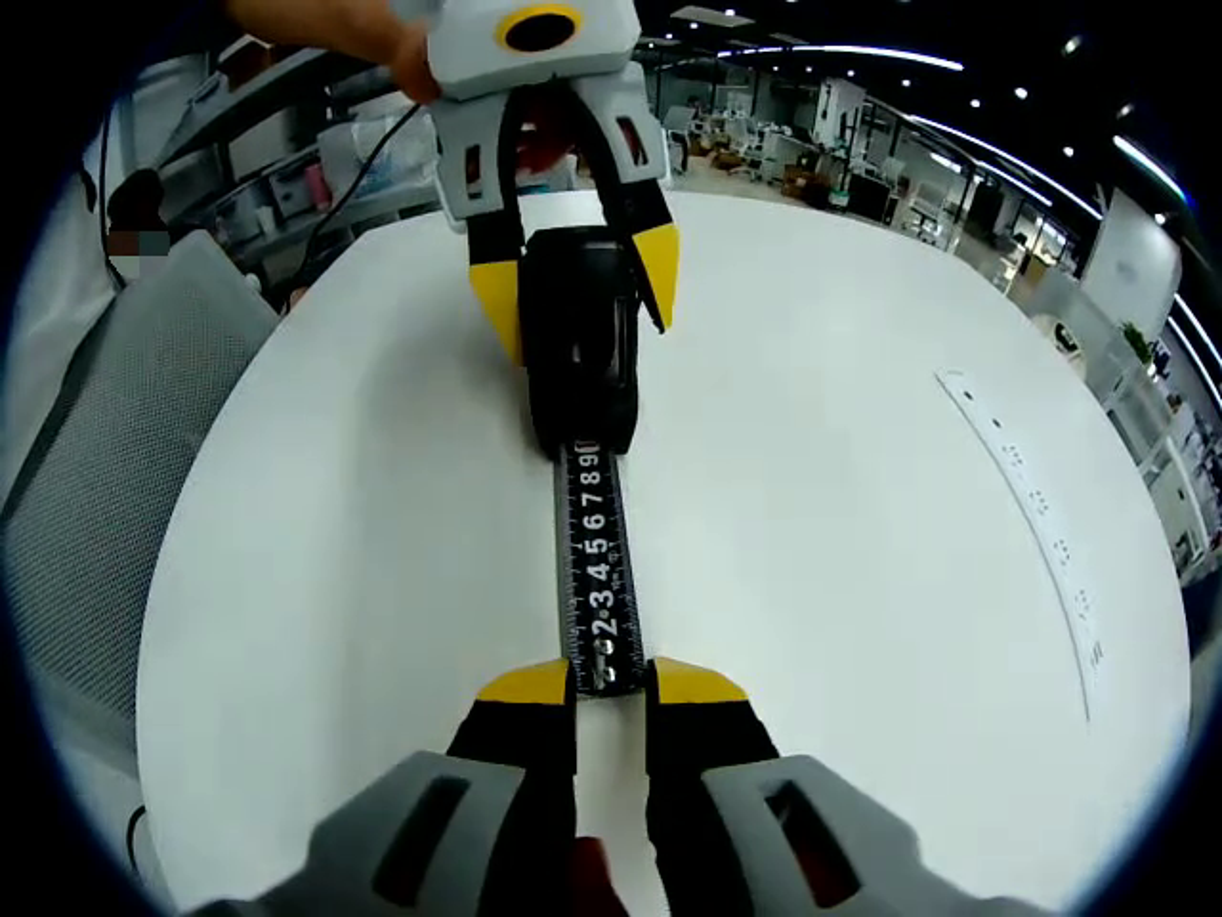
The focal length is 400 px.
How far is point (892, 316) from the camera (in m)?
0.292
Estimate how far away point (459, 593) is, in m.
0.138
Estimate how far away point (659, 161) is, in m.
0.130
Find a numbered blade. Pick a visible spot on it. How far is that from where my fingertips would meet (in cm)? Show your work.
Where the fingertips would meet: pixel (630, 656), depth ≈ 12.5 cm
Numbered blade: pixel (604, 650), depth ≈ 11.6 cm
Ahead = object depth − fingertip depth = 11.6 − 12.5 = -0.9 cm
Right of the fingertips ≈ -0.8 cm
Down from the fingertips ≈ -0.7 cm
Straight-line distance = √(ahead² + right² + down²) = √((-0.9)² + (-0.8)² + (-0.7)²) = 1.4 cm
